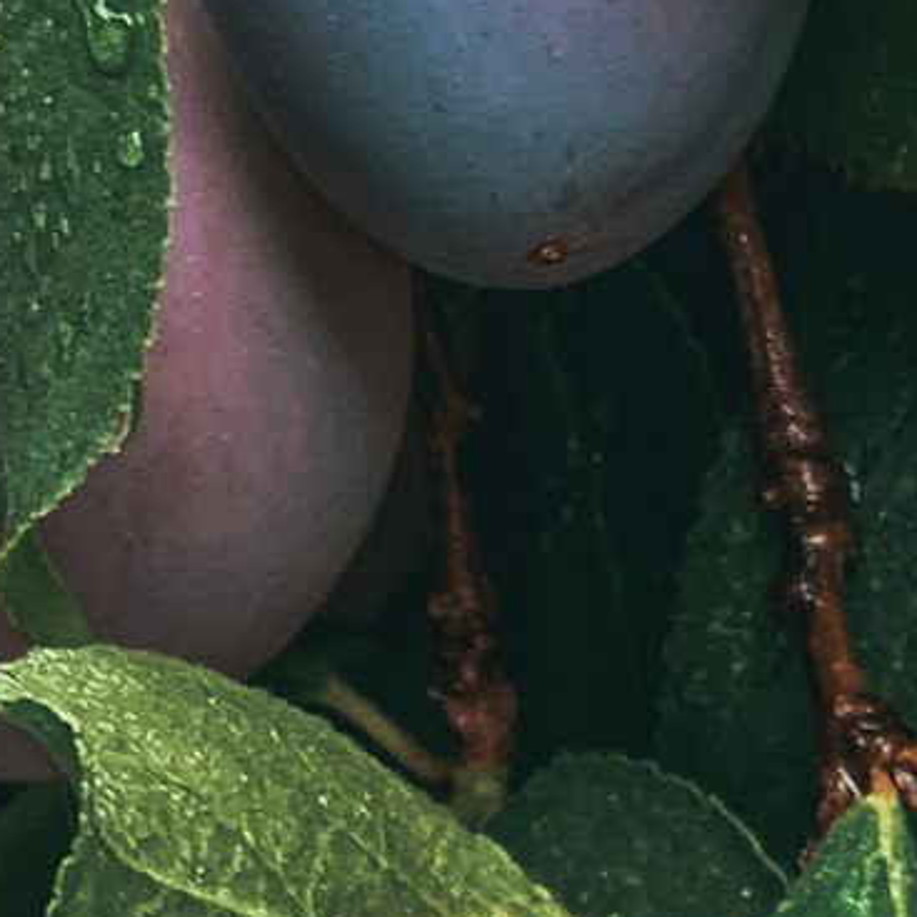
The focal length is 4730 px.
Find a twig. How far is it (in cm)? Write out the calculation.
Position in the image: (463, 585)
Endpoints: (428, 301), (483, 820)
Apparent size = √((483 - 428)² + (820 - 301)²) = 522 px
Physical size ≈ 3.3 cm
Depth = focal length · physical size / apparent size = 4730 · 3.3 / 522 = 29.9 cm
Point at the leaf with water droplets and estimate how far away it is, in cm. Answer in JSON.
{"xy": [13, 51], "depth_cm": 23.4}
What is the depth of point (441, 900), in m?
0.246
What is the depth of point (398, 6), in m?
0.243
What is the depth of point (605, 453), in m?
0.300
